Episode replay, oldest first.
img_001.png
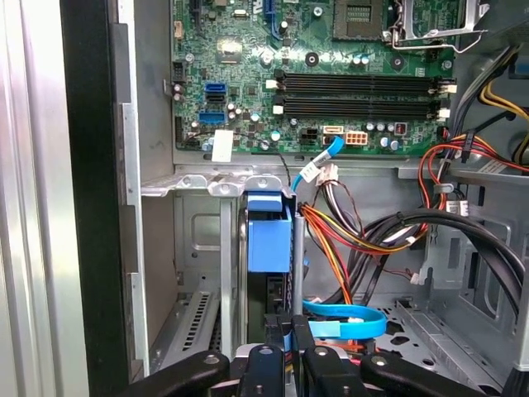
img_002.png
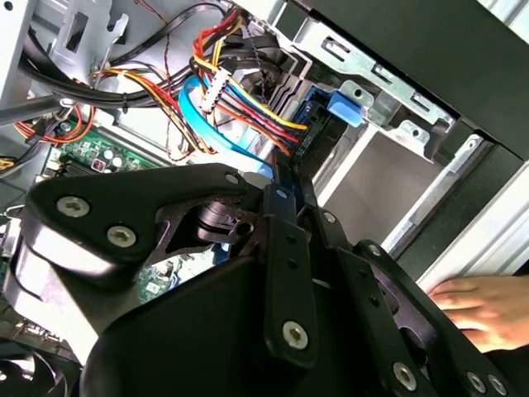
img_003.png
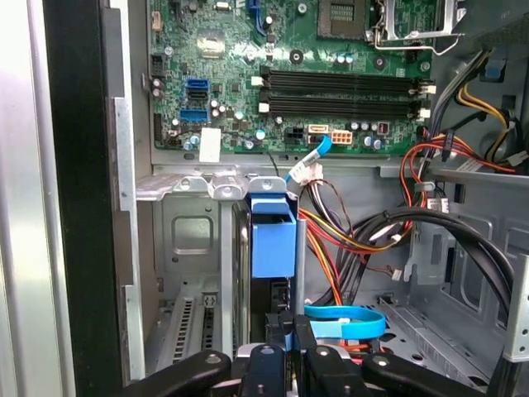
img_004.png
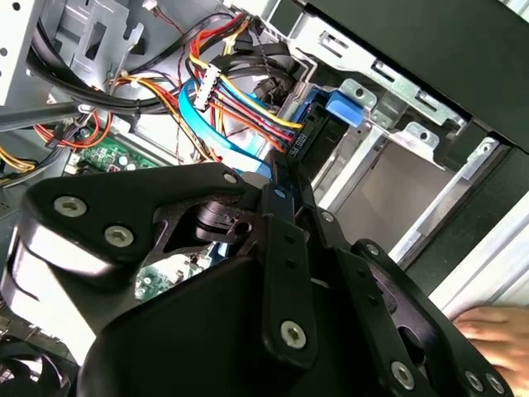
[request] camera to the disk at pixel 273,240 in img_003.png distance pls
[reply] Somewhere near 15.2 cm.
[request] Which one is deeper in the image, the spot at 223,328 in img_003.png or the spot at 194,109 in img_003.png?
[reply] The spot at 194,109 in img_003.png is more distant.
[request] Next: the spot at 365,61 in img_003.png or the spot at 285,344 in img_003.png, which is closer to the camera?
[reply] Looks like the spot at 285,344 in img_003.png.
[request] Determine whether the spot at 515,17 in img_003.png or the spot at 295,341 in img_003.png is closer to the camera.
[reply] The closer one is the spot at 295,341 in img_003.png.
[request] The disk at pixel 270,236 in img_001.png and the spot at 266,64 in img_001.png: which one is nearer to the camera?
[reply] The disk at pixel 270,236 in img_001.png, I think.
